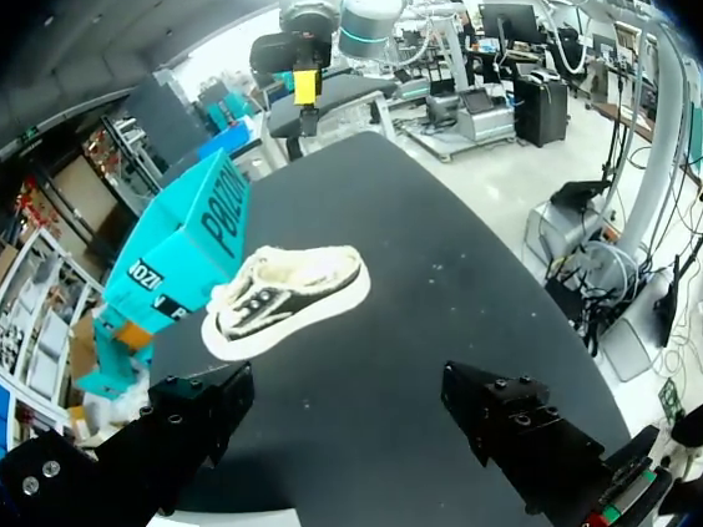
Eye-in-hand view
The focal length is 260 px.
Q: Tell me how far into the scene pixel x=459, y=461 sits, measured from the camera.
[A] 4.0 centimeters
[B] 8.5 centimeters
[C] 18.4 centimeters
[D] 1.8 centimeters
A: [C] 18.4 centimeters
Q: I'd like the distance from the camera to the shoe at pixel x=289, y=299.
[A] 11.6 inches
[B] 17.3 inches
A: [A] 11.6 inches
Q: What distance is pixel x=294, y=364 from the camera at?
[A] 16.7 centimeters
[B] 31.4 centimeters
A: [B] 31.4 centimeters
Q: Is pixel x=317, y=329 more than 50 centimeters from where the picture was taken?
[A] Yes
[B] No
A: [B] No
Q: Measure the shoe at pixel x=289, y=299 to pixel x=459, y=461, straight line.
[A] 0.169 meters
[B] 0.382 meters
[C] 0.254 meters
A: [C] 0.254 meters
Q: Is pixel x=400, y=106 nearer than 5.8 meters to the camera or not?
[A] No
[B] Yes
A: [B] Yes
